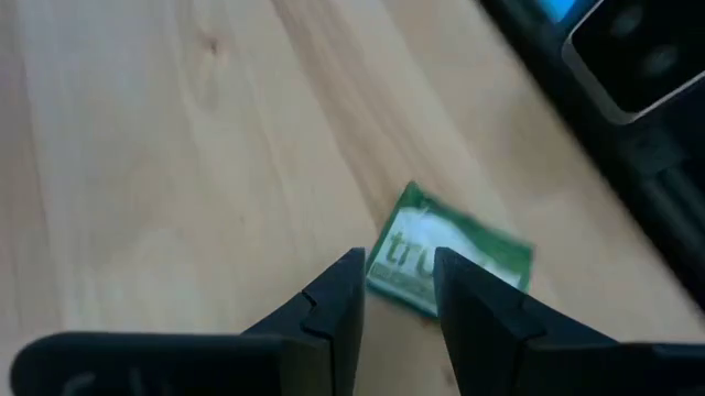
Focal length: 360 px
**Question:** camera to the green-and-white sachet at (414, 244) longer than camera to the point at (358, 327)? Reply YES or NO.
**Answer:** YES

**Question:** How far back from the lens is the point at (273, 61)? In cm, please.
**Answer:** about 14.2 cm

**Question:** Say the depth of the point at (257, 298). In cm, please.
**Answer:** about 10.7 cm

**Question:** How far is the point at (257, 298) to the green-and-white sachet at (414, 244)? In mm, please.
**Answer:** about 52 mm

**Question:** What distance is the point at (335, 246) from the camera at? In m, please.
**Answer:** about 0.116 m

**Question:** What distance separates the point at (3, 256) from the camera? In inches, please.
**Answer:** about 4.0 in

